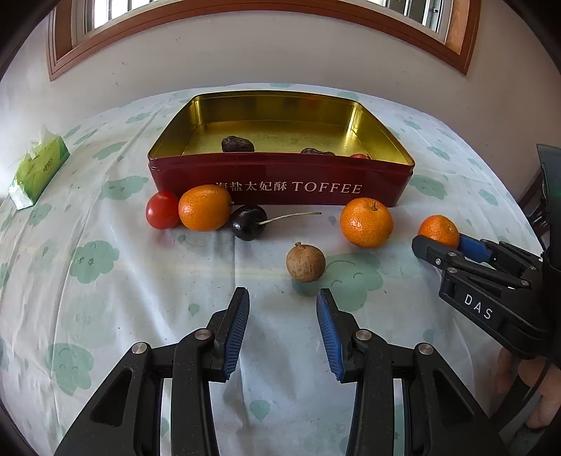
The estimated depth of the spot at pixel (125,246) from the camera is 146 mm.
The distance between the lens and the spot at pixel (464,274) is 89 mm.
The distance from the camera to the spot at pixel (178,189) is 160 mm.
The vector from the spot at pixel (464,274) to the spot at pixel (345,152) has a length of 206 mm.
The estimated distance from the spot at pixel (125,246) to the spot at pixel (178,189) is 67 mm.
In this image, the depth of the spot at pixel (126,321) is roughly 111 mm.
